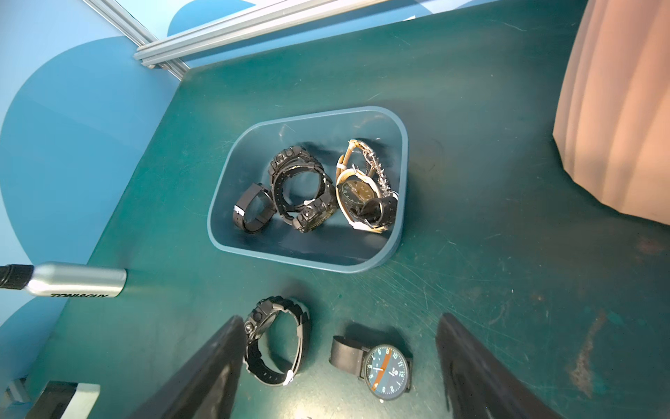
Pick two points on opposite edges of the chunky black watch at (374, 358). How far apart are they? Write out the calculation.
Actual size ≈ 3.6 cm
Opposite edges: (360, 378), (385, 344)
Apparent size = √((385 − 360)² + (378 − 344)²) = 42 px
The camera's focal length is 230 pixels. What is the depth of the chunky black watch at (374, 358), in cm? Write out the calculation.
Distance = focal length × actual size ÷ apparent size = 230 × 3.6 ÷ 42 = 19.7 cm
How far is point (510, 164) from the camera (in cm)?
24.1
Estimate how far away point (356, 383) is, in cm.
22.9
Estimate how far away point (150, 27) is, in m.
0.547
